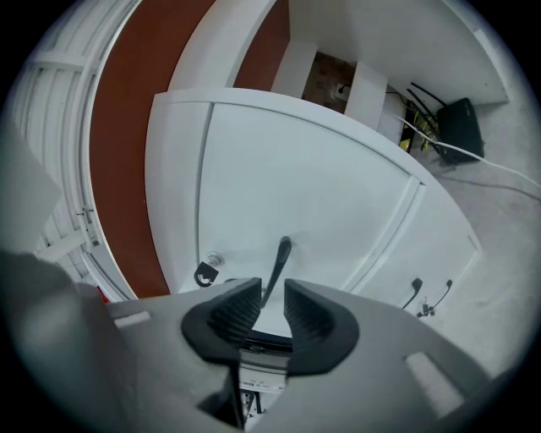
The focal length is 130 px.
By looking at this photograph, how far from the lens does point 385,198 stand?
88mm

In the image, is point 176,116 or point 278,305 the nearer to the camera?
point 176,116

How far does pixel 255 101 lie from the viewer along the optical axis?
7.4cm

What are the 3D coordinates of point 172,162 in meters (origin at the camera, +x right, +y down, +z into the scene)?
(-0.093, -0.050, 0.098)

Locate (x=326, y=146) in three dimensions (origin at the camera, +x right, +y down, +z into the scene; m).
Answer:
(0.040, -0.049, 0.081)

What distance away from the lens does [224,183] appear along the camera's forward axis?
10.1cm

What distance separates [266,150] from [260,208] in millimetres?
46

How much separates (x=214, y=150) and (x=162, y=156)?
0.061m

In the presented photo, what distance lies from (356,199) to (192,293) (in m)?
0.137

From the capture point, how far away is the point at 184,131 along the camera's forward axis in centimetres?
8.7

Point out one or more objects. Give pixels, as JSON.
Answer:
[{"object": "black box", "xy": [460, 127]}, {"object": "handle", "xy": [279, 258]}]

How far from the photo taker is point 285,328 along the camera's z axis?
0.592ft

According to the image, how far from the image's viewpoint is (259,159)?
9.0cm

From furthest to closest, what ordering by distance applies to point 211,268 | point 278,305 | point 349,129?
point 278,305
point 211,268
point 349,129

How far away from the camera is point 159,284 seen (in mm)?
164

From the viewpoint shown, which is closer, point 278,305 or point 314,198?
point 314,198

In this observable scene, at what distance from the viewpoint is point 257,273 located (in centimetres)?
13.3

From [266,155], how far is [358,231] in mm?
101
